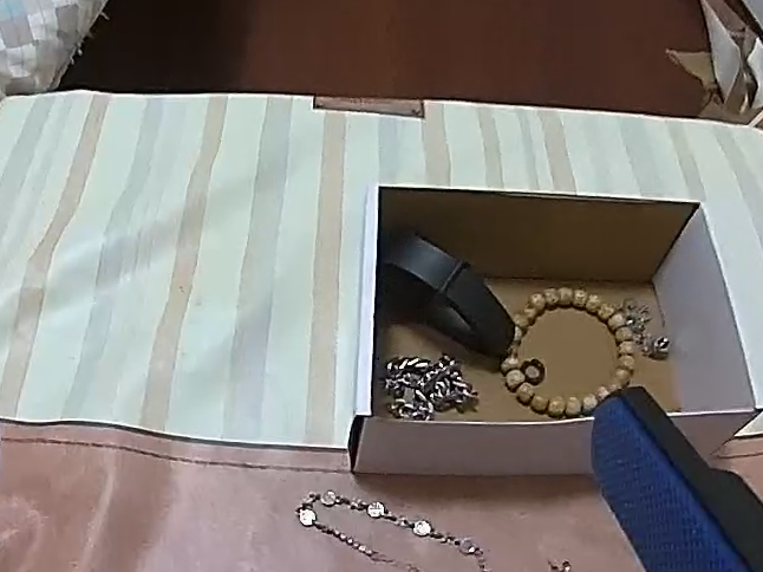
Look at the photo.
In a 1x2 grid whose cells are indexed by decreasing x, which cell contains the striped cloth at [156, 265], column 0 or column 1?
column 1
If the striped cloth at [156, 265] gets towed away from the middle of the image, which side goes first, right or left?
left
Would the part of the box at [623, 249] be in the half of this photo touching the neighbouring image if the neighbour went on the right?
yes
